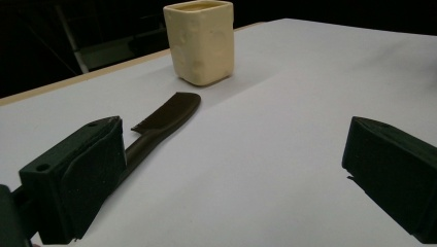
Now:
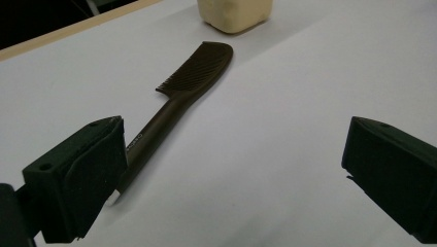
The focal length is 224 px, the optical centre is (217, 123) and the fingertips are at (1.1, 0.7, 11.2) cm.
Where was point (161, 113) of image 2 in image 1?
[133, 146]
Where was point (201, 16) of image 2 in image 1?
[176, 73]
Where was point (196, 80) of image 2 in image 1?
[166, 121]
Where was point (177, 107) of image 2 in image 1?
[148, 142]
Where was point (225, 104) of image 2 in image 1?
[191, 139]
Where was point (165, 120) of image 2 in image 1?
[136, 152]
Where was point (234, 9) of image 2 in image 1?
[201, 67]
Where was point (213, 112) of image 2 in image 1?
[180, 146]
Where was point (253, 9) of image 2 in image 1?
[217, 67]
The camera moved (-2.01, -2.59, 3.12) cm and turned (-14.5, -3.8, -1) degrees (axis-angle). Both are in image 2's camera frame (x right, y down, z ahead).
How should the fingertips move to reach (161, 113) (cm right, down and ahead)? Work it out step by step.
Same point in image 1: (133, 146)
Lens distortion: small
Corrected for the turn = (133, 146) rotated by (14.5, 3.8, 1) degrees = (149, 88)
Parallax in y = 88 - 113 = -25 px
Pixels from centre = 88 - 123 = -35 px
Depth = (focal length * move down - pixels from centre * move ahead) / parallax = (224 * (-2.59) - (-35) * 3.12) / (-25) = (-580.16 - (-109.2)) / (-25) = -470.96 / (-25) = 18.8 cm
Right of the camera = (x - centre x) * depth / focal length = (161 - 217) * 18.8 / 224 = -4.7 cm
Down from the camera = (y - centre y) * depth / focal length = (113 - 123) * 18.8 / 224 = -0.8 cm
From the fingertips = (right, down, depth) - fingertips = (-4.7, -0.8, 18.8) - (1.1, 0.7, 11.2) = (-5.8, -1.5, 7.6) cm
If I closed now, would that point be between the fingertips? no
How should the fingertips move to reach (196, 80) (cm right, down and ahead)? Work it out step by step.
Same point in image 1: (166, 121)
Lens distortion: small
Corrected for the turn = (166, 121) rotated by (14.5, 3.8, 1) degrees = (181, 63)
Parallax in y = 63 - 80 = -17 px
Pixels from centre = 63 - 123 = -60 px
Depth = (focal length * move down - pixels from centre * move ahead) / parallax = (224 * (-2.59) - (-60) * 3.12) / (-17) = (-580.16 - (-187.2)) / (-17) = -392.96 / (-17) = 23.1 cm
Right of the camera = (x - centre x) * depth / focal length = (196 - 217) * 23.1 / 224 = -2.2 cm
Down from the camera = (y - centre y) * depth / focal length = (80 - 123) * 23.1 / 224 = -4.4 cm
From the fingertips = (right, down, depth) - fingertips = (-2.2, -4.4, 23.1) - (1.1, 0.7, 11.2) = (-3.3, -5.1, 11.9) cm
If I closed now, would that point be between the fingertips? no
